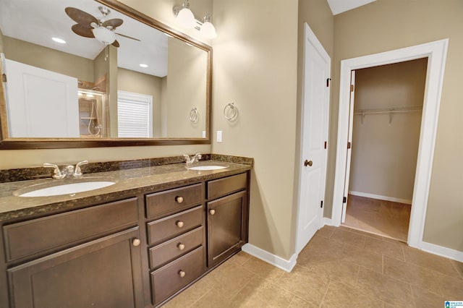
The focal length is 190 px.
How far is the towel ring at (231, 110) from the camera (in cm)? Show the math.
Edges: (230, 102), (230, 121)
Real span ≈ 19.4 cm
Span in the image = 121 - 102 = 19 px
Depth = focal length · real span / span in the image = 190 · 19.4 / 19 = 194.0 cm
